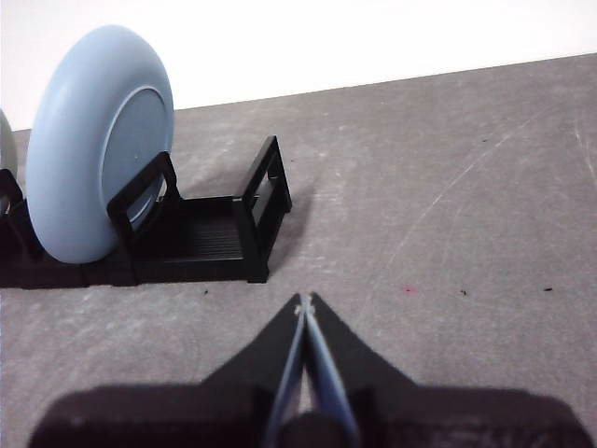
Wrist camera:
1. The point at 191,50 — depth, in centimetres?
76.2 centimetres
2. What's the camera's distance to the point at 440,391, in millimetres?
58 millimetres
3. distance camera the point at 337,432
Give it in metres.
0.083 metres
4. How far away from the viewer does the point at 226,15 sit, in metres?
0.724 metres
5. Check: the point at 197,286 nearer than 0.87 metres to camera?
yes
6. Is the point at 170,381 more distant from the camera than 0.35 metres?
no
